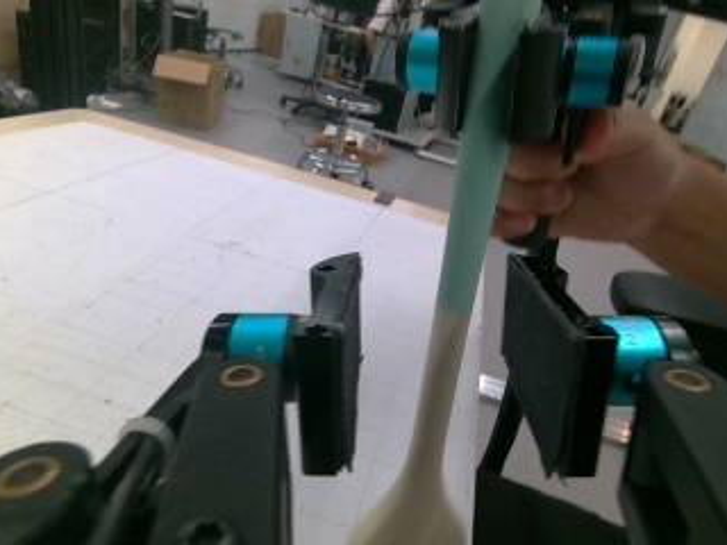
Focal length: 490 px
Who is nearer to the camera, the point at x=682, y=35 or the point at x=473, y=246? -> The point at x=473, y=246
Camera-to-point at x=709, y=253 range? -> Around 0.26 metres
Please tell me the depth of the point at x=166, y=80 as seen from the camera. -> Around 2.75 metres
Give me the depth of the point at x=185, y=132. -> Around 2.73 metres
